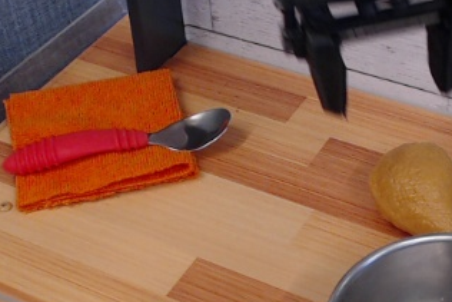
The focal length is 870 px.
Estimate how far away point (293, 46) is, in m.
0.395
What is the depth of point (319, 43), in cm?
38.5
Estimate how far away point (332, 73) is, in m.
0.400
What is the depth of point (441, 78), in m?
0.432
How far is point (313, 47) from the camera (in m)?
0.387
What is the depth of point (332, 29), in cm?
39.3
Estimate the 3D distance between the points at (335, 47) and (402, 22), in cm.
3.5
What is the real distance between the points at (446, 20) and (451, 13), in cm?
0.4
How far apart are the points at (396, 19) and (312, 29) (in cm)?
4.0
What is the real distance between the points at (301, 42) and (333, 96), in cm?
3.2
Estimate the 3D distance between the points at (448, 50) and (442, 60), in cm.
1.3
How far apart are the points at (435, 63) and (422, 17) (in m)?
0.041
